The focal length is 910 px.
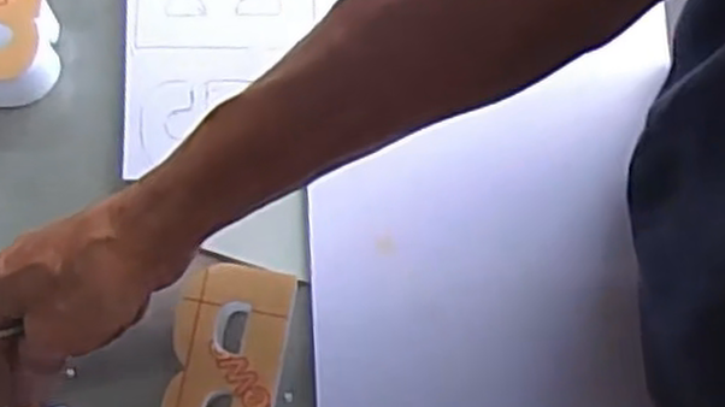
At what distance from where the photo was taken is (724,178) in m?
0.343

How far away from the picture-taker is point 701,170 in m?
0.360

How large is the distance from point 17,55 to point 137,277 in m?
0.187

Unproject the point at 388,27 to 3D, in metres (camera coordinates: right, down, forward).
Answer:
(0.010, -0.069, 0.356)

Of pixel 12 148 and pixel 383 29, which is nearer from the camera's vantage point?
pixel 383 29

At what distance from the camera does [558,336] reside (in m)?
0.531

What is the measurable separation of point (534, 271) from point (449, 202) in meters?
0.063

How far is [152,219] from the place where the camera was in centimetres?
39.7

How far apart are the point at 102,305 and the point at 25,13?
0.205m

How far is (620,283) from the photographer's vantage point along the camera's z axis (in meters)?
0.535

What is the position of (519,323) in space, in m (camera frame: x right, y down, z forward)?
(0.089, 0.068, 0.531)

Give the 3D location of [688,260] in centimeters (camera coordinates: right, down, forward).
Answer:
(12.5, 2.2, 36.1)

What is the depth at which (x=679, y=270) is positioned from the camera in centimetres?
36.6

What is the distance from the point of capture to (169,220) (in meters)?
0.397

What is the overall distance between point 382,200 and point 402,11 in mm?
191

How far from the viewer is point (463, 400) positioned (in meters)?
0.520

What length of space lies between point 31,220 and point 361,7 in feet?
0.984

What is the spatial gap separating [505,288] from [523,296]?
11 mm

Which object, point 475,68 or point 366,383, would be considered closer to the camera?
point 475,68

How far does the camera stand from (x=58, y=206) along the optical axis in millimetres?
561

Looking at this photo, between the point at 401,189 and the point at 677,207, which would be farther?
the point at 401,189
